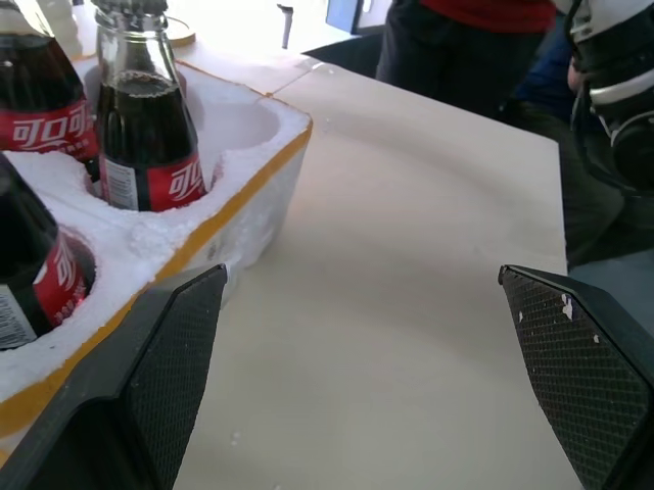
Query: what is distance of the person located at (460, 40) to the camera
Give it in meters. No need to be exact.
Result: Roughly 0.84 meters.
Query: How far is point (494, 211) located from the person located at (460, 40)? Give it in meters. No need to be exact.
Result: ~0.57 meters
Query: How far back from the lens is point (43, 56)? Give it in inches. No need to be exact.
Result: It's about 8 inches away.
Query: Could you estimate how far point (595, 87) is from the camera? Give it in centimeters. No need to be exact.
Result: About 30 centimeters from the camera.
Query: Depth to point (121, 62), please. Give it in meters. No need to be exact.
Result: That's 0.17 meters.
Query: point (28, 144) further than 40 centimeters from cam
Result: no
